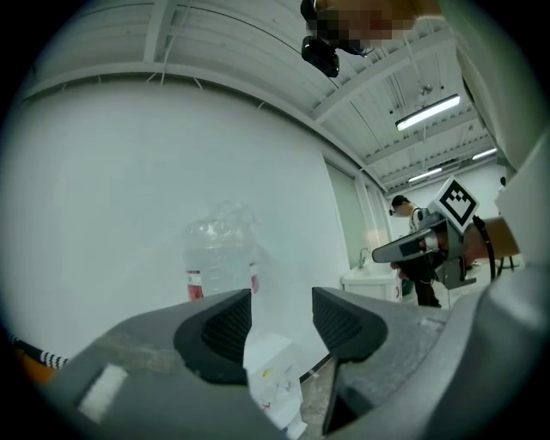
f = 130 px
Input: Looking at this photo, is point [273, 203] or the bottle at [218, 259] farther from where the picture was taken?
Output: Point [273, 203].
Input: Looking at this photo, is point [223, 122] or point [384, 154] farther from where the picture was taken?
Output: Point [384, 154].
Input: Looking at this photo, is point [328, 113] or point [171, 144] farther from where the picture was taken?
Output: Point [328, 113].
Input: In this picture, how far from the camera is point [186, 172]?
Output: Around 64.2cm.
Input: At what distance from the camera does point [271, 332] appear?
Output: Around 69.1cm.
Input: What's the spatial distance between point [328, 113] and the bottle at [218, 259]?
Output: Around 184.8cm.
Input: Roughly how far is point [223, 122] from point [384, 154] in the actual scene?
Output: Around 300.1cm.
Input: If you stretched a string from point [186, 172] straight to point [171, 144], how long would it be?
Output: Around 23.7cm.
